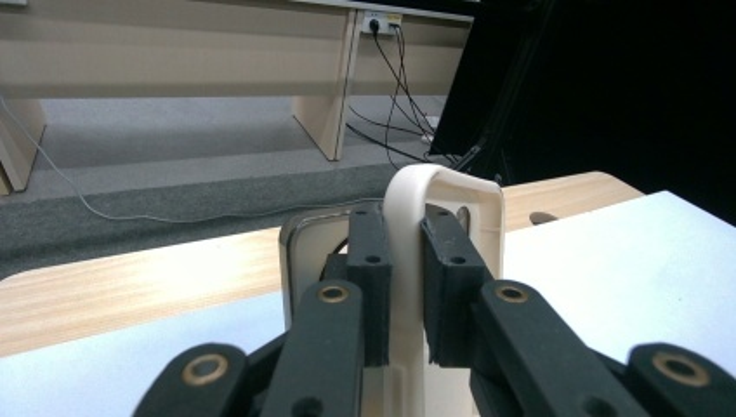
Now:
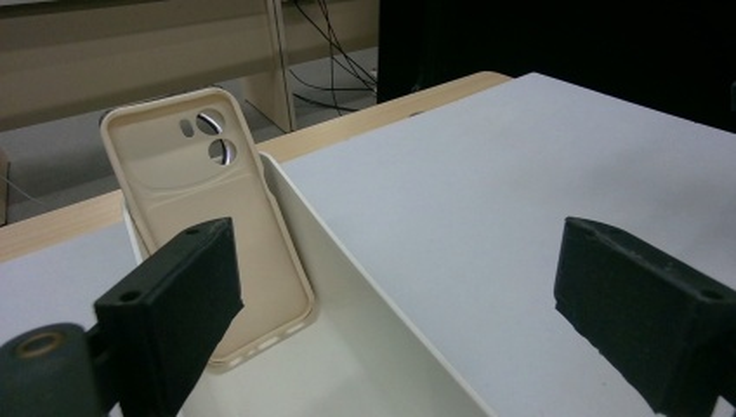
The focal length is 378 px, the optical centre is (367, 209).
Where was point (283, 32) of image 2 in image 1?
[354, 61]
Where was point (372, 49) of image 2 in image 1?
[438, 97]
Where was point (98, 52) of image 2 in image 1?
[167, 41]
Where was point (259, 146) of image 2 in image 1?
hidden
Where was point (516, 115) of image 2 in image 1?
[666, 251]
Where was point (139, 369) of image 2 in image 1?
on the gripper
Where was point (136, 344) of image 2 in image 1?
on the gripper
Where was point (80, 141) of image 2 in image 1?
[120, 119]
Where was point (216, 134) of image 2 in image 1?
hidden
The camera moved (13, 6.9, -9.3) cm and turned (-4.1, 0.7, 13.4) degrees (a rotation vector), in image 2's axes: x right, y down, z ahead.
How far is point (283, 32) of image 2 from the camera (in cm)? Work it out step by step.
In image 1: (354, 61)
Lens distortion: small
With the camera's turn undone = (354, 61) rotated by (4.1, -0.7, -13.4) degrees = (311, 37)
Shift in x = 311 - 283 = 28 px
Pixels from centre = 311 - 367 = -56 px
Depth = (focal length * move right - pixels from centre * move ahead) / shift = (378 * 13 - (-56) * (-9.3)) / 28 = (4914 - 520.8) / 28 = 4393.2 / 28 = 156.9 cm
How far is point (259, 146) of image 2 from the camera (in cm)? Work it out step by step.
In image 1: hidden, so can't triangulate
Estimated depth: about 51.2 cm
